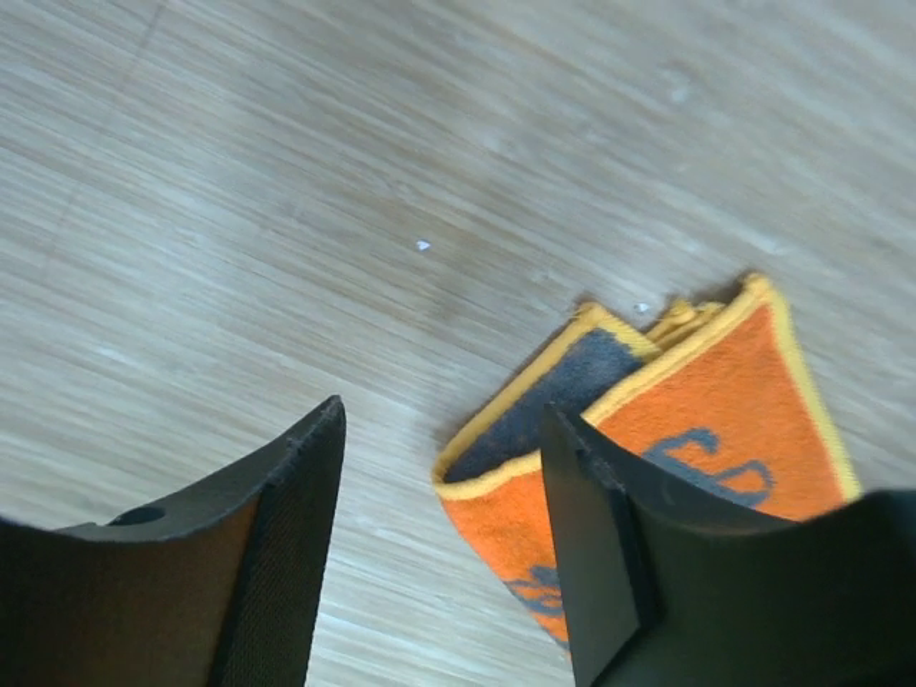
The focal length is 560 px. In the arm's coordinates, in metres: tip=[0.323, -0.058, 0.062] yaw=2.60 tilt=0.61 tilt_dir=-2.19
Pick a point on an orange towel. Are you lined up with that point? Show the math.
Orange towel: at (710, 397)
Going straight down, the gripper lands at: (439, 355)
Offset right in the picture ≈ 0.098 m
Offset up in the picture ≈ -0.015 m
Picture right, in the arm's axes = (cos(yaw), sin(yaw)) = (cos(2.60), sin(2.60)) = (-0.857, 0.516)
Picture up, in the arm's axes = (-sin(yaw), cos(yaw)) = (-0.516, -0.857)
Move = offset right × picture right + offset up × picture up = 0.098 × (-0.857, 0.516) + (-0.015) × (-0.516, -0.857) = (-0.076, 0.063) m
New position = tip + move = (0.323, -0.058) + (-0.076, 0.063) = (0.247, 0.005) m
Distance to move = √((-0.076)² + 0.063²) = 0.099 m
Lined up (within 0.02 m)? 0.099 ≥ 0.02, so no
